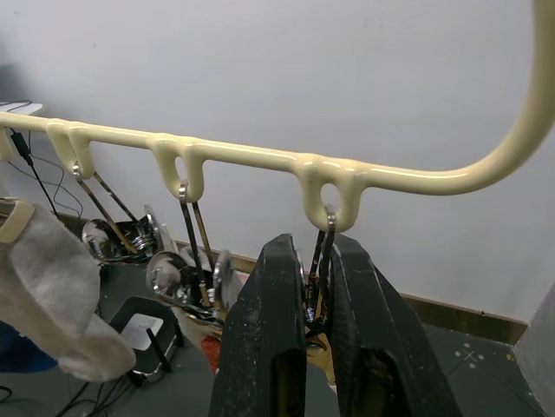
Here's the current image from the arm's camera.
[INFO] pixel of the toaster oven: No toaster oven in this image
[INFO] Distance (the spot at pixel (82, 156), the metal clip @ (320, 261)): 9.8cm
